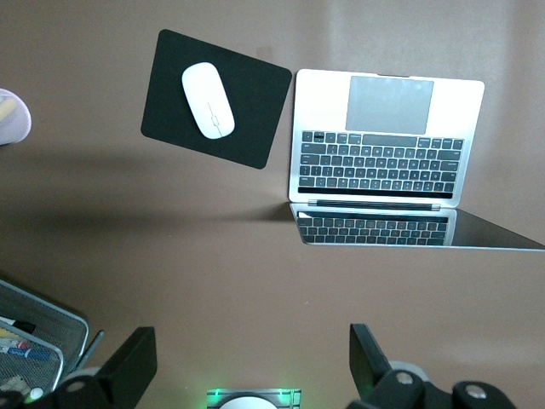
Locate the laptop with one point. x=383, y=162
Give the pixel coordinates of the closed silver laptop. No closed silver laptop in view, so I can't say.
